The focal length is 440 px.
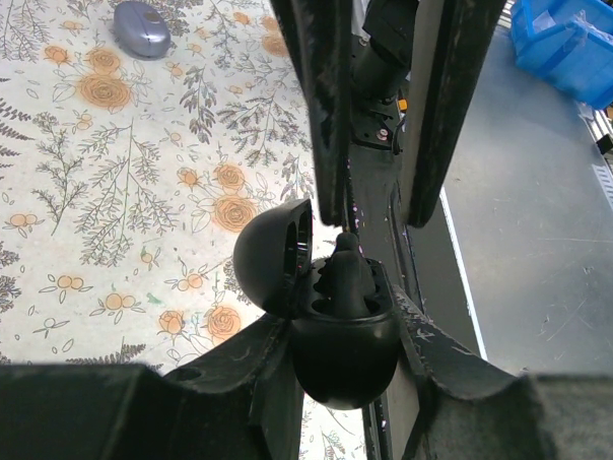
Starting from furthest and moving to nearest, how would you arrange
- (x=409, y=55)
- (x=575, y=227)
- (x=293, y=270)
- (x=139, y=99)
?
(x=575, y=227)
(x=409, y=55)
(x=139, y=99)
(x=293, y=270)

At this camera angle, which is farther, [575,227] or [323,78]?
[575,227]

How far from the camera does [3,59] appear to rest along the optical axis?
419 millimetres

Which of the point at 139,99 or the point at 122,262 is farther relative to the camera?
the point at 139,99

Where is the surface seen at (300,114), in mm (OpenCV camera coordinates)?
(-5, -134, 512)

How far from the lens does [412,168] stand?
8.8 cm

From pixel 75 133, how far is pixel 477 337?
0.42 m

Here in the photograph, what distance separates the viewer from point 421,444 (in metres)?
0.07

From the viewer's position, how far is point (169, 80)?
471 millimetres

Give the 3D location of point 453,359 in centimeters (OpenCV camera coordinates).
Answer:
(2.8, 2.5, 8.0)

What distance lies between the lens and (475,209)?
0.53m

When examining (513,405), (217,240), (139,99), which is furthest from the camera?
(139,99)

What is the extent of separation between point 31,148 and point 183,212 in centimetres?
12.9

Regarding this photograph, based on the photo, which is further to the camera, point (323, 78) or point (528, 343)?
point (528, 343)

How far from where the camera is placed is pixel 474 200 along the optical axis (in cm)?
53.6

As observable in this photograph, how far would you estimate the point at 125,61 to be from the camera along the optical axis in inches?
18.28

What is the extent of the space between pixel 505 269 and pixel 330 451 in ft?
0.98

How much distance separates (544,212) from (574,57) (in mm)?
339

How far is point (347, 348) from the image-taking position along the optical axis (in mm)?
86

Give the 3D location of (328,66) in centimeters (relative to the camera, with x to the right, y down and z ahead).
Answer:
(0.4, -2.9, 7.7)

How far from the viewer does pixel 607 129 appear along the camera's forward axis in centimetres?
77.3

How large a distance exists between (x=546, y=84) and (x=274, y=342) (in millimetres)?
868

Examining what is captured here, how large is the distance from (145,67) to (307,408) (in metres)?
0.37
